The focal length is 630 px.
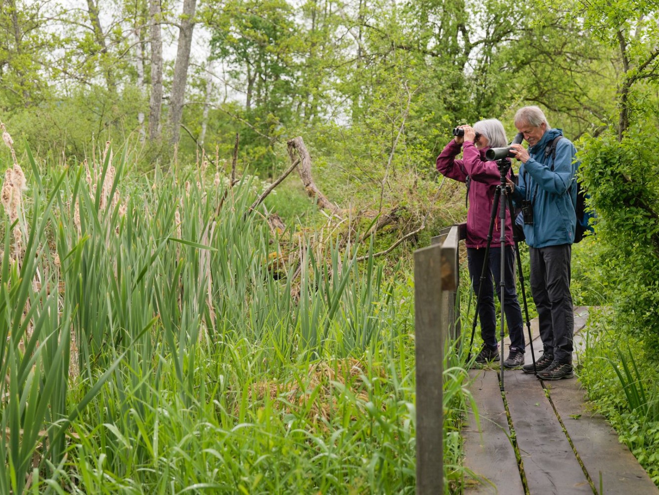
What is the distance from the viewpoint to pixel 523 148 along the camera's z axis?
12.0 ft

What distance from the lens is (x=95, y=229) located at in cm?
297

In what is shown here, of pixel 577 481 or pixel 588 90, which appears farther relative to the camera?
pixel 588 90

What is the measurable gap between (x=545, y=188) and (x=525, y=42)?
11463 millimetres

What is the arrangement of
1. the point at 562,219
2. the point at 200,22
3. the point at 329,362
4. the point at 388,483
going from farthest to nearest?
the point at 200,22 > the point at 562,219 > the point at 329,362 > the point at 388,483

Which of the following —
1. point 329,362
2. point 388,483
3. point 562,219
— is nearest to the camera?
point 388,483

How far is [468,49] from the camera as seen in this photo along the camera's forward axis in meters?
13.9

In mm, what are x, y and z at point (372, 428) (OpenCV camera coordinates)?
(148, 630, 2194)

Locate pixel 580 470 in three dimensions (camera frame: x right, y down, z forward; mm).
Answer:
(1009, 897, 2526)

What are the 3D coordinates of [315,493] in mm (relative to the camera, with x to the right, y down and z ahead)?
(-46, 818, 2098)

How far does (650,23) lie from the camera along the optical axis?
331cm

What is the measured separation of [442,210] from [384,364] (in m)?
5.08

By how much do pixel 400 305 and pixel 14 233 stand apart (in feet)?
9.64

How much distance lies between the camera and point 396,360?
309 centimetres

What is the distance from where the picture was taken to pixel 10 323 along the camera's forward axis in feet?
7.94

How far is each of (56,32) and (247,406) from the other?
1599 centimetres

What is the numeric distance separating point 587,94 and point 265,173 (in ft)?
37.5

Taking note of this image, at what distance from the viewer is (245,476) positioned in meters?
2.08

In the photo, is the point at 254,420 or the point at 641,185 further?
the point at 641,185

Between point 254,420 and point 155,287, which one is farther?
point 155,287

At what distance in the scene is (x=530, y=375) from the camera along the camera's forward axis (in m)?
3.84

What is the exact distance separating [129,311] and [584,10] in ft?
9.94

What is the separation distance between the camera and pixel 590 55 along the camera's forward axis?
1435 centimetres
